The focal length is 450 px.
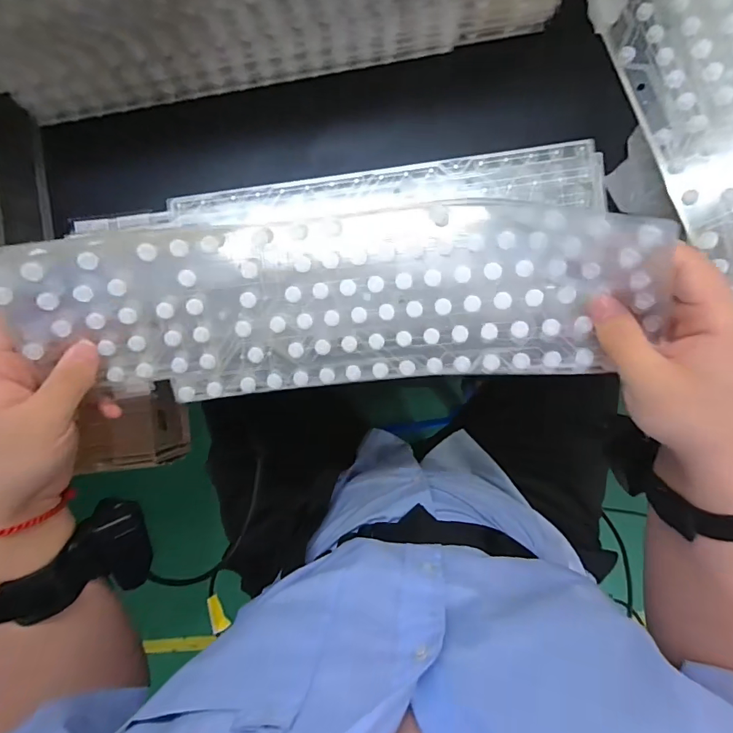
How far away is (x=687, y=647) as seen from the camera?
305 mm

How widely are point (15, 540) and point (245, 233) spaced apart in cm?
24.9

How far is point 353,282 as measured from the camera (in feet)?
0.990

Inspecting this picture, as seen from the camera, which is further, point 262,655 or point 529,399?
point 529,399

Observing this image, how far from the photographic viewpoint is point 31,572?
310 millimetres

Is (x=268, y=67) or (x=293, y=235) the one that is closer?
(x=293, y=235)

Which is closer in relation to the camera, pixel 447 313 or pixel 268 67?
pixel 447 313

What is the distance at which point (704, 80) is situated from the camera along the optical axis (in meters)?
0.289

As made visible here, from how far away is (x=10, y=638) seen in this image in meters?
0.308

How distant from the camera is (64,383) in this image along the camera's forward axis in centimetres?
29.5

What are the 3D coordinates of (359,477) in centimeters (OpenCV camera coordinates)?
(-0.7, 12.9, 51.6)

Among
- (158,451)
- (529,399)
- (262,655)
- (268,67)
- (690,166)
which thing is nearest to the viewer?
(262,655)

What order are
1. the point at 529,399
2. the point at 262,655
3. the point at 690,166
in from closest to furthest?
the point at 262,655 → the point at 690,166 → the point at 529,399

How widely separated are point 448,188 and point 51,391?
0.303 m

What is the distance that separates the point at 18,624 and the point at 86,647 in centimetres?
5.7

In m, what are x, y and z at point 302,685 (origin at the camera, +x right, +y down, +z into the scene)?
(-0.032, 0.163, 0.225)

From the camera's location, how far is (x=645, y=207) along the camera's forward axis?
314mm

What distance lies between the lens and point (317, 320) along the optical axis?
31.1 centimetres

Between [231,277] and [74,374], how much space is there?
0.382 ft

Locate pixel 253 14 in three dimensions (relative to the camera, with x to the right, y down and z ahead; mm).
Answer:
(-73, -231, 306)

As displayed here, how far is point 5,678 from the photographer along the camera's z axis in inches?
12.24
